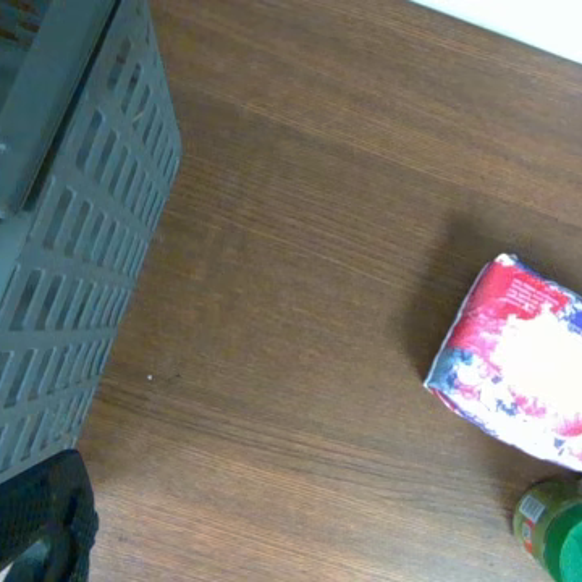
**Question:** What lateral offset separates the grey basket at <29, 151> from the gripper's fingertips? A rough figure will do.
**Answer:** It comes to 10 cm left.

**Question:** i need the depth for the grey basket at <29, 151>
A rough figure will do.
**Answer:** The camera is 17 cm from the grey basket at <29, 151>.

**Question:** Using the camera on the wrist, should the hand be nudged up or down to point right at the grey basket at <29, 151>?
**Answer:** That's a move up.

